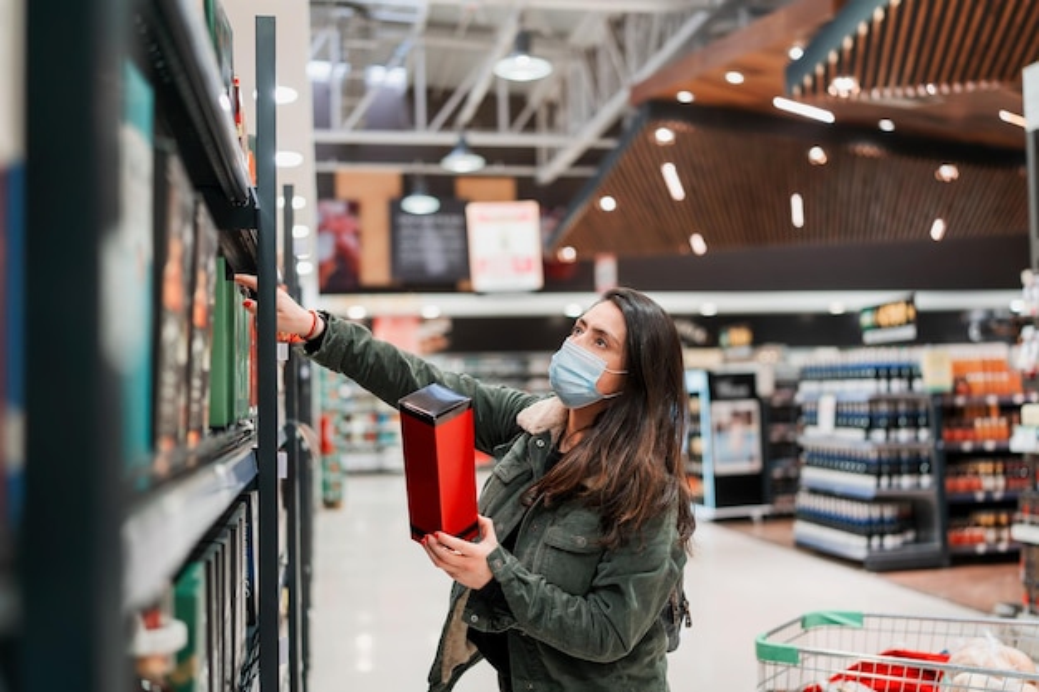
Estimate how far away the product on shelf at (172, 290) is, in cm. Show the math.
Opposite edges: (174, 152), (170, 466)
True size ~ 30.4 cm
Size in the image = sqrt((174 - 170)**2 + (466 - 152)**2) = 314 px
Focal length ~ 940 px
Depth = focal length * true size / size in the image = 940 * 30.4 / 314 = 91.0 cm
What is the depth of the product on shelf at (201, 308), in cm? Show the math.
Opposite edges: (206, 208), (197, 443)
True size ~ 27.9 cm
Size in the image = sqrt((206 - 197)**2 + (443 - 208)**2) = 235 px
Depth = focal length * true size / size in the image = 940 * 27.9 / 235 = 111.6 cm
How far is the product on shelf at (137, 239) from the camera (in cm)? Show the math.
Opposite edges: (137, 67), (137, 469)
True size ~ 29.7 cm
Size in the image = 469 - 67 = 402 px
Depth = focal length * true size / size in the image = 940 * 29.7 / 402 = 69.4 cm
